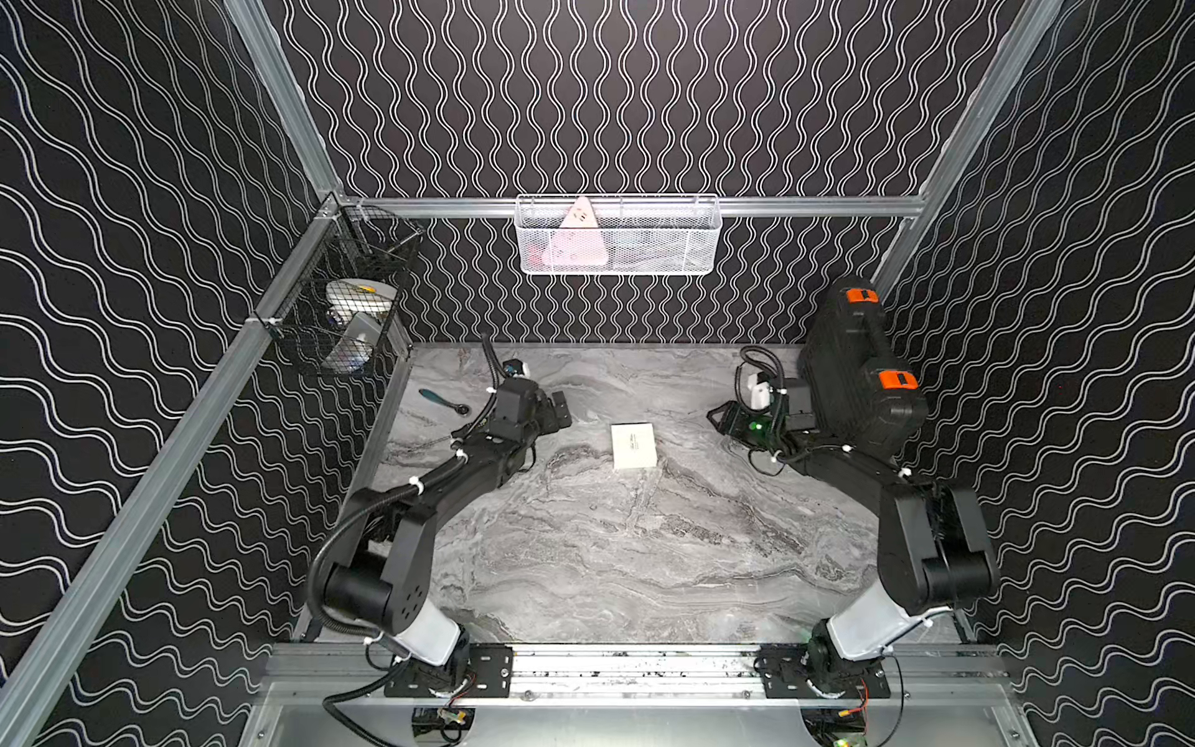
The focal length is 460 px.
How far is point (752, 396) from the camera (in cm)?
87.4
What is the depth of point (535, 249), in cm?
89.2
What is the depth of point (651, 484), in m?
0.98
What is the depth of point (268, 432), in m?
0.77
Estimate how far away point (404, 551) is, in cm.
45.6
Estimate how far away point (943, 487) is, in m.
0.50
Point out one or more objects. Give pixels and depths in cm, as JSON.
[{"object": "pink triangle card", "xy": [579, 239], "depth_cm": 87.9}, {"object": "black tool case orange latches", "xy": [867, 396], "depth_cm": 81.4}, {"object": "aluminium base rail", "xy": [313, 676], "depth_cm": 77.1}]
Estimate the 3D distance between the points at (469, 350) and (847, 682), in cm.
104.2
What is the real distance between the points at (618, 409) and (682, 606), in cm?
45.0
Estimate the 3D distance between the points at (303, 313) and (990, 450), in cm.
126.0
